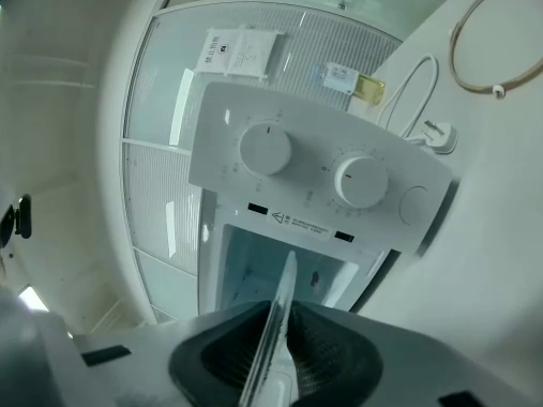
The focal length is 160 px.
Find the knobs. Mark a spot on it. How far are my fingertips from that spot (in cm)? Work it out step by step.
Where the fingertips would meet: at (273, 298), depth ~ 10.7 cm
Knobs: at (265, 151), depth ~ 11.5 cm
Forward = object depth - fingertip depth = 11.5 - 10.7 = 0.8 cm
Right of the fingertips ~ -0.7 cm
Down from the fingertips ~ -10.6 cm
Distance = sqrt(forward**2 + right**2 + down**2) = sqrt(0.8**2 + (-0.7)**2 + (-10.6)**2) = 10.7 cm
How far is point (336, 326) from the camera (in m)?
0.066
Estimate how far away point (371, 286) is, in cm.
20.7
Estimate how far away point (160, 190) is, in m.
1.090
